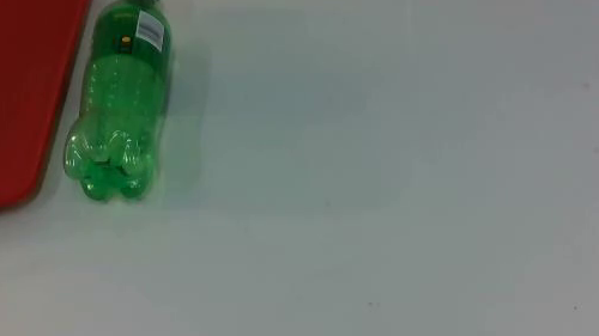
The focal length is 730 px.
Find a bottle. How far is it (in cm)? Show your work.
Pixel: (110, 156)
Edge pixels: (84, 79), (165, 90)
Apparent size = sqrt((165 - 84)^2 + (90 - 79)^2) = 82 px
Actual size: about 5.8 cm
Distance = focal length * actual size / apparent size = 730 * 5.8 / 82 = 51.6 cm
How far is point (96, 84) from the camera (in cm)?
52.3
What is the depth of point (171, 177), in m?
0.528
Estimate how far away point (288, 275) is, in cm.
46.7
